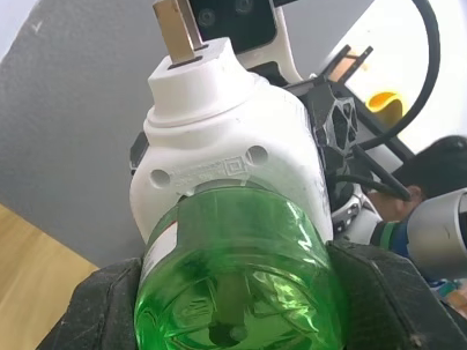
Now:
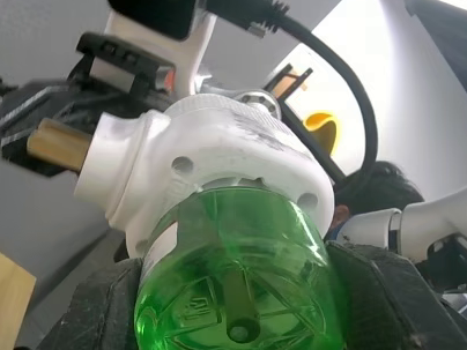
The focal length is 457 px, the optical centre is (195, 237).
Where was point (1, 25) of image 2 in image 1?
[64, 42]
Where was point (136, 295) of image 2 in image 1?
on the gripper
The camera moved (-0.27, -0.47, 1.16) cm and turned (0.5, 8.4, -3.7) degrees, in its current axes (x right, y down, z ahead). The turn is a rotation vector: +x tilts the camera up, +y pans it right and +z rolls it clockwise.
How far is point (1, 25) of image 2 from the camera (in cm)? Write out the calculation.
Match in image 1: (64, 42)
Lens distortion: small
Corrected for the turn = (64, 42) rotated by (-0.5, -8.4, 3.7) degrees = (2, 26)
Parallax in x = 2 - 1 = 1 px, too small to triangulate
Depth: about 58.6 cm
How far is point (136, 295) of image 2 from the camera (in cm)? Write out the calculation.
Match in image 1: it moves with the camera, so can't triangulate
Depth: about 9.3 cm
